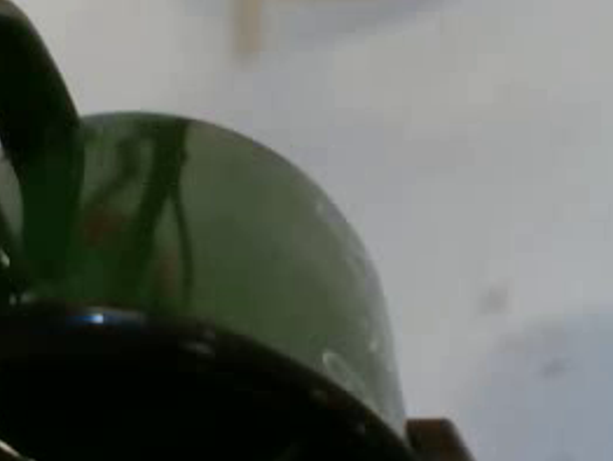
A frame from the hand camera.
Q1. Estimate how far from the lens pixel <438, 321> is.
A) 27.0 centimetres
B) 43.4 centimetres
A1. B

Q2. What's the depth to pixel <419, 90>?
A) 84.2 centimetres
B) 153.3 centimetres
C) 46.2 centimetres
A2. C

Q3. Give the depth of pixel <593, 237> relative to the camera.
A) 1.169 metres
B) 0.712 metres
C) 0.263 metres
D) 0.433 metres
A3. D

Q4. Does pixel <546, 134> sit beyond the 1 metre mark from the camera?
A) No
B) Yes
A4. A

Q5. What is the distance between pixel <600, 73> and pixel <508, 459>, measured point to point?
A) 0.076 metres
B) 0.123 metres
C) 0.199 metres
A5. B

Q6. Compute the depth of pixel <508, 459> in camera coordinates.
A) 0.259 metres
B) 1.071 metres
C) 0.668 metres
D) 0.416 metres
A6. D

